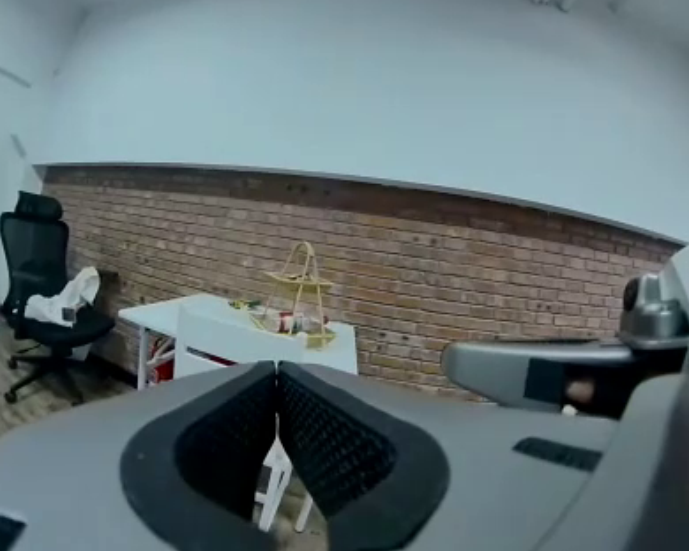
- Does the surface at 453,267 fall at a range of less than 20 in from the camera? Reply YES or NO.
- NO.
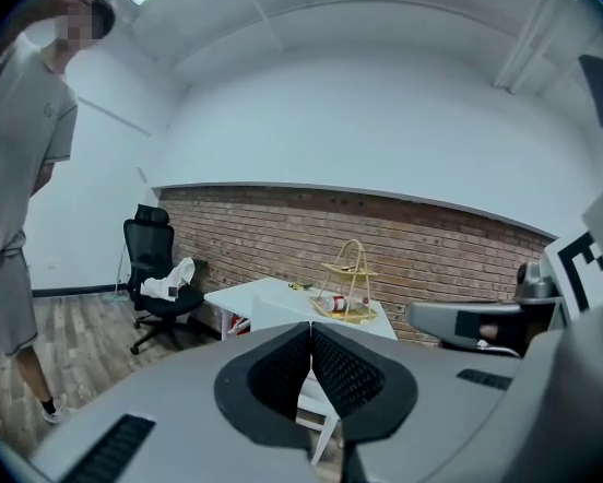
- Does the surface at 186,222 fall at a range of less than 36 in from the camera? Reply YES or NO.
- NO.
